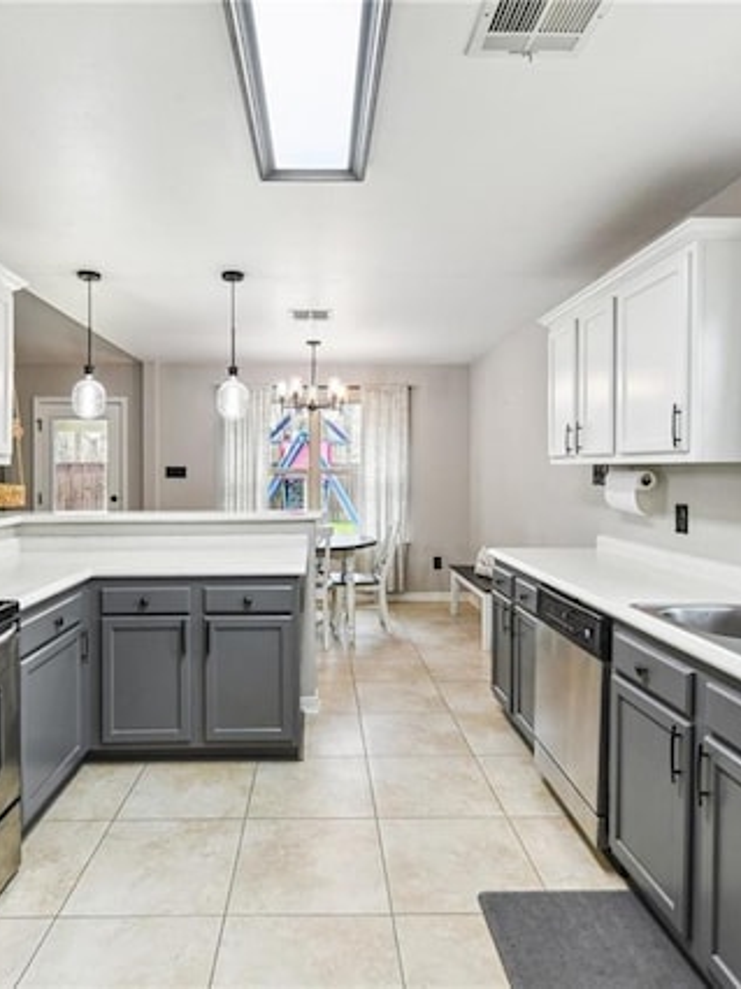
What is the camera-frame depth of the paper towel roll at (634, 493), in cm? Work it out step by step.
Edges: (603, 492), (657, 492)
Real size across the view ≈ 25.4 cm
Size in the image = 657 - 603 = 54 px
Focal length ≈ 650 px
Depth = focal length × real size / size in the image = 650 × 25.4 / 54 = 305.7 cm
